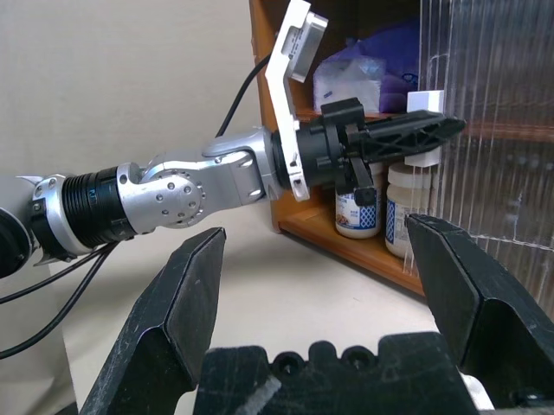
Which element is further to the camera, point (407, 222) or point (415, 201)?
point (415, 201)

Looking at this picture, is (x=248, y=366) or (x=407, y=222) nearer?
(x=248, y=366)

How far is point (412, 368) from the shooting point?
0.190 ft

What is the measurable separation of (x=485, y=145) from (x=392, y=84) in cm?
11.5

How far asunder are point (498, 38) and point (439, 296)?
198 millimetres

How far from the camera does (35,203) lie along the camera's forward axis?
9.21 inches

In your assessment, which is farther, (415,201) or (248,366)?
(415,201)

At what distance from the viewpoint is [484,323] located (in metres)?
0.07

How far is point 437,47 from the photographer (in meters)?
0.23

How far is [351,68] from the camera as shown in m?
0.30

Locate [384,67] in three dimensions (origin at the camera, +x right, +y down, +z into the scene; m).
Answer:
(0.100, -0.126, 0.304)

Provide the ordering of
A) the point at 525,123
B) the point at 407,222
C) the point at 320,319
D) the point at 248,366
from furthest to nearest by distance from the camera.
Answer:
the point at 320,319 > the point at 525,123 > the point at 407,222 > the point at 248,366

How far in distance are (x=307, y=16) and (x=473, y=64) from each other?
4.39 inches

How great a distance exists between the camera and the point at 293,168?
0.23 metres

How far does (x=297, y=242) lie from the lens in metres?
0.44

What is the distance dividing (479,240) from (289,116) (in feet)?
0.52

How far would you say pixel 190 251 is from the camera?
8.9 centimetres

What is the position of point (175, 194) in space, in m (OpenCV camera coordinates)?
(-0.069, -0.009, 0.237)

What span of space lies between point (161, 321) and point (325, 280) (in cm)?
30.3

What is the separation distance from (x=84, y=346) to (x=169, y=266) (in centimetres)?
23.4

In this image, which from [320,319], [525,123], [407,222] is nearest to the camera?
[407,222]

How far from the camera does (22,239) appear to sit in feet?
0.74

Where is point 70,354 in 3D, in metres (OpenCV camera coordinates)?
(-0.152, 0.111, 0.251)
